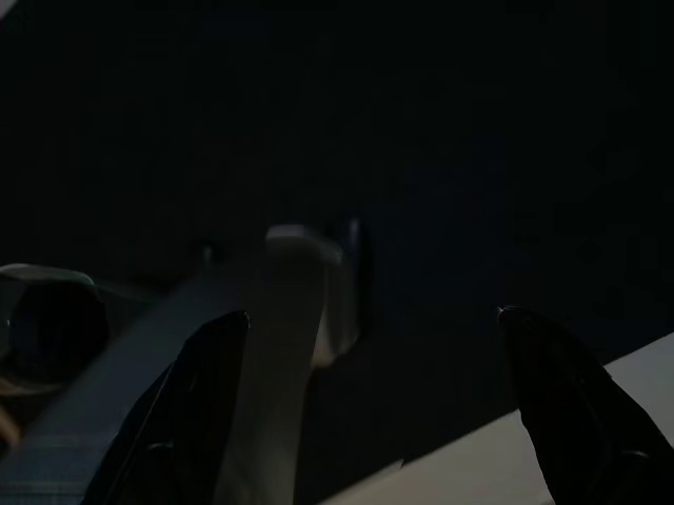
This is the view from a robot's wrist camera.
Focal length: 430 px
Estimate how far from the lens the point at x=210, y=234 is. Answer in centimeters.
68.9 cm
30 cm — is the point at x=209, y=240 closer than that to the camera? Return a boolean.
False
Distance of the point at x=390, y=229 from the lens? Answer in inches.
24.3 in
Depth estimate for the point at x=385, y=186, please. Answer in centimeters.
62.0 cm
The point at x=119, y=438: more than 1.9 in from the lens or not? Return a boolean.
True
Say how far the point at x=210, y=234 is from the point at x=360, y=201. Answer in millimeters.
253 mm
